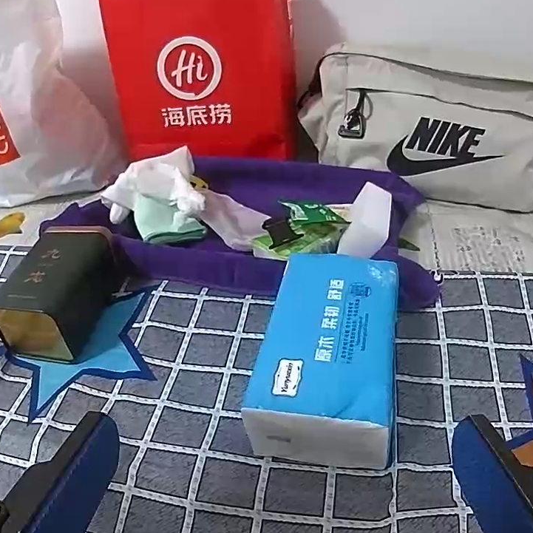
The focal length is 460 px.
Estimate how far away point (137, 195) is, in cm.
45.6
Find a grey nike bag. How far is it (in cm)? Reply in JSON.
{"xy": [471, 136], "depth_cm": 48.7}
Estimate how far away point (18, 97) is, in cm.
45.8
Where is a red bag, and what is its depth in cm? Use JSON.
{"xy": [200, 52], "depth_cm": 49.5}
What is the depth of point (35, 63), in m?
0.451
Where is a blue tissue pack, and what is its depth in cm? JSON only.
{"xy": [319, 399], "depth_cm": 25.8}
